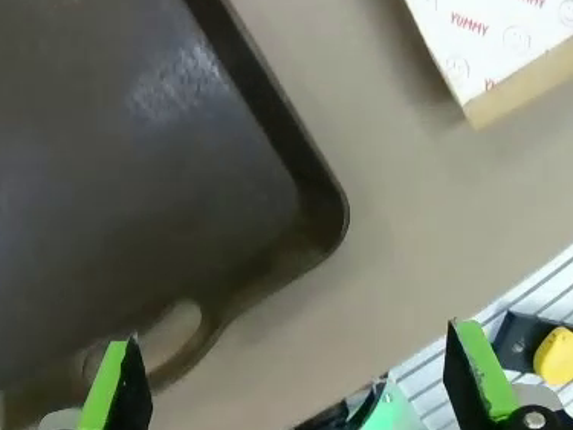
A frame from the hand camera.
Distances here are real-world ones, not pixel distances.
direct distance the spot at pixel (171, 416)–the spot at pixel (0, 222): 160 mm.
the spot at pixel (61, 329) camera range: 311 mm.
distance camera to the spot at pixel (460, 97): 306 mm.
